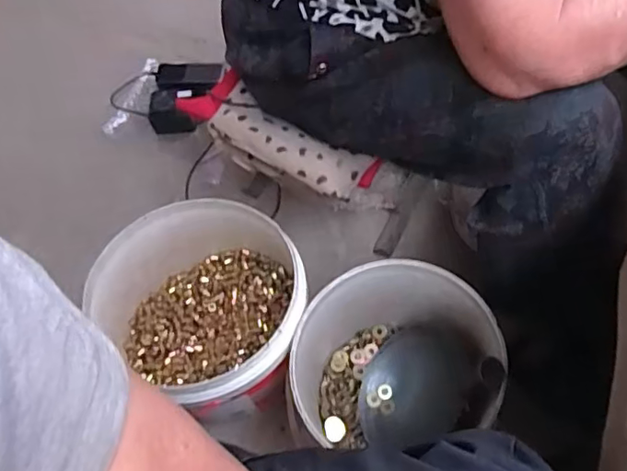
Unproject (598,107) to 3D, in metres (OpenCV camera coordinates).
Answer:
(0.236, -0.107, 0.419)

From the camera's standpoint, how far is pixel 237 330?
72.3 centimetres

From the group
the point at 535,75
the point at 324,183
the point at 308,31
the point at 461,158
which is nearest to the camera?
the point at 535,75

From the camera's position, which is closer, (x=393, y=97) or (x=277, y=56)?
(x=393, y=97)

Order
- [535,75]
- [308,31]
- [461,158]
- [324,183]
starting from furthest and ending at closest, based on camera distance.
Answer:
[324,183], [308,31], [461,158], [535,75]

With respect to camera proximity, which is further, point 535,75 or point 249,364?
point 249,364

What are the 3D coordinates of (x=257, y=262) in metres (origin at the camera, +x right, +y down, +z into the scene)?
(-0.075, 0.039, 0.779)

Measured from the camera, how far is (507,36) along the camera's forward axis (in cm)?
40.6

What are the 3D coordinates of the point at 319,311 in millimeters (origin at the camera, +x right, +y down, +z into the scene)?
(10, 90, 645)

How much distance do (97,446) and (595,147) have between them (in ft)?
1.368

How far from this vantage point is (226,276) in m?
0.789

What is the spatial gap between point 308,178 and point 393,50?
0.185 m

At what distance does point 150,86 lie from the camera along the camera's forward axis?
1.138 metres

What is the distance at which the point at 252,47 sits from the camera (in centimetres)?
61.9

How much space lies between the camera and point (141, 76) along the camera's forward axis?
1138 millimetres

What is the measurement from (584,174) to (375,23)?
9.86 inches

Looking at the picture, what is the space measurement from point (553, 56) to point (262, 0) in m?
0.309

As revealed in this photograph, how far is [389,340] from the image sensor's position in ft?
2.488

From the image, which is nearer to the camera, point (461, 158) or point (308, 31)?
point (461, 158)

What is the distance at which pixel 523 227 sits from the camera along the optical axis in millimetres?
481

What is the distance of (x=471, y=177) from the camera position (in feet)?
1.677

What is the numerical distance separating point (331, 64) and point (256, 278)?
0.340 metres

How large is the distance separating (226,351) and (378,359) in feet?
0.680
